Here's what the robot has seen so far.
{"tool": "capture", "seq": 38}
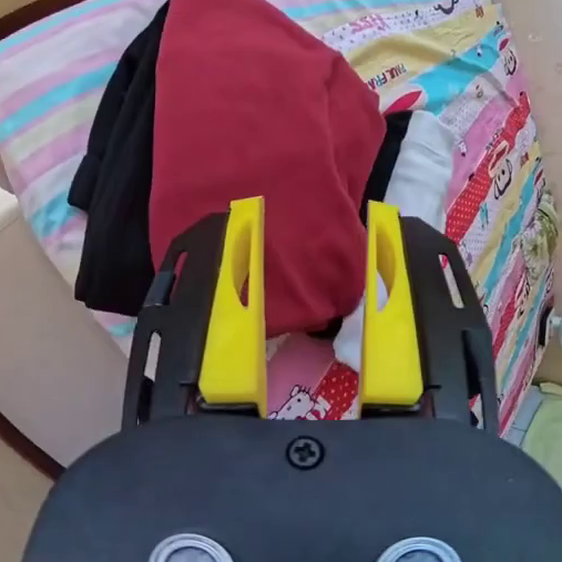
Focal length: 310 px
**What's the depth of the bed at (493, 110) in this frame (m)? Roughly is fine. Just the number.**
0.73

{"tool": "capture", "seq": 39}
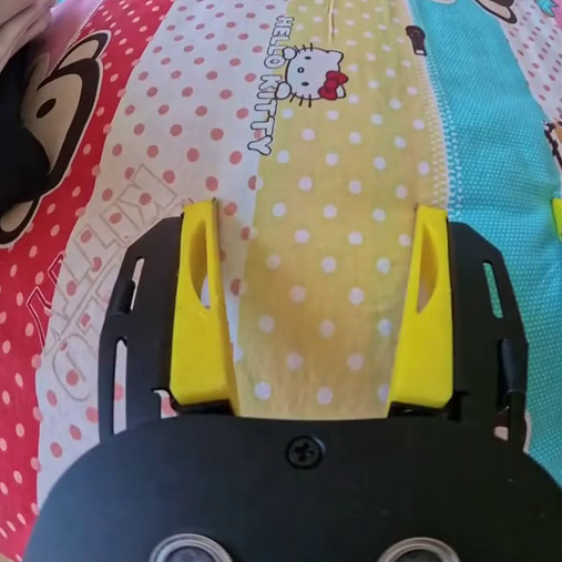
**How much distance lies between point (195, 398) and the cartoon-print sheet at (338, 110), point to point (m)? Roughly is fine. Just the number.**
0.16

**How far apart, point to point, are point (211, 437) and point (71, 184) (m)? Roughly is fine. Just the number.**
0.18

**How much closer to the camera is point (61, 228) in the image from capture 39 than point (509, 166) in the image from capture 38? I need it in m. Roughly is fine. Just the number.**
0.67

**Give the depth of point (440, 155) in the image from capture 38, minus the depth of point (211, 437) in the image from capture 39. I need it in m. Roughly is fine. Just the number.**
0.28

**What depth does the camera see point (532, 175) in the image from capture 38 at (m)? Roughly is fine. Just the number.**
0.98

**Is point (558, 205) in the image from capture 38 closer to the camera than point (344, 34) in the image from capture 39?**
no

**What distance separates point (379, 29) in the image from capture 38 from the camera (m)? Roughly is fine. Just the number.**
0.40

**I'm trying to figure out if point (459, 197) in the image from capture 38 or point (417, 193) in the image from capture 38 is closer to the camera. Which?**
point (417, 193) in the image from capture 38

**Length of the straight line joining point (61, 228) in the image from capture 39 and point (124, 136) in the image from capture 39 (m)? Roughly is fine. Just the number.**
0.07

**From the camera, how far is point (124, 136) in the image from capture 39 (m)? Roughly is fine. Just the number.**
0.17

